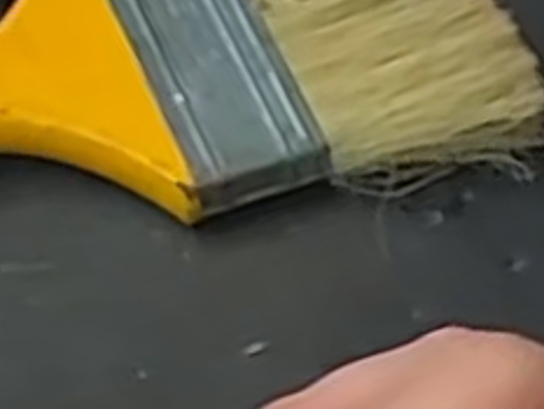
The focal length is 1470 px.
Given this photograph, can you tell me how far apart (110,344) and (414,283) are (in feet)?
0.234

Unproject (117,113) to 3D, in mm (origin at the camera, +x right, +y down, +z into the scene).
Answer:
(-36, -21, 348)

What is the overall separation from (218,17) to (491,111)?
0.233ft

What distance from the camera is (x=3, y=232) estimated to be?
34.8 cm

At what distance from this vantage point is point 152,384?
0.321m

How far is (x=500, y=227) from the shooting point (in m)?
0.360

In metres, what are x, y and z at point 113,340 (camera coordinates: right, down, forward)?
(-0.036, 0.030, 0.330)

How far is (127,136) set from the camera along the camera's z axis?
0.345 metres

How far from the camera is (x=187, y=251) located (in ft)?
1.143

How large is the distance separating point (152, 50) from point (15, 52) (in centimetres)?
3.3

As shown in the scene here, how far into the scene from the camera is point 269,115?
352mm

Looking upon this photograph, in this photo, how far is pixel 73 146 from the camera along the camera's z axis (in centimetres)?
35.0

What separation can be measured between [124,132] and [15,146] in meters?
0.029

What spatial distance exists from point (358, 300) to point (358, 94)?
0.052 meters

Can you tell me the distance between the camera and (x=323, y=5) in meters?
0.371

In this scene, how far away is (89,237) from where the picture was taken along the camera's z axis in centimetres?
35.2

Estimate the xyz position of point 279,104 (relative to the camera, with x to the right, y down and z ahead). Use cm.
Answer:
(0.2, -2.4, 35.4)

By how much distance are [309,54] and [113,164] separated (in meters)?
0.056
